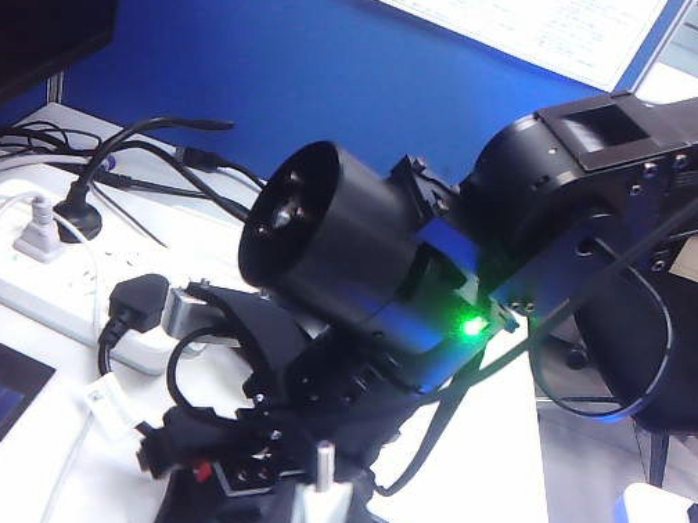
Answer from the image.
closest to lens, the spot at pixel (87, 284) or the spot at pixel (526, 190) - The spot at pixel (526, 190).
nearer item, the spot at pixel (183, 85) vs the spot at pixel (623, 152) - The spot at pixel (623, 152).
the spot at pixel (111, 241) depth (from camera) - 47.1 cm.
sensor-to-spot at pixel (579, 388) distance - 175.2 cm.
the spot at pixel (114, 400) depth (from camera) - 37.7 cm.
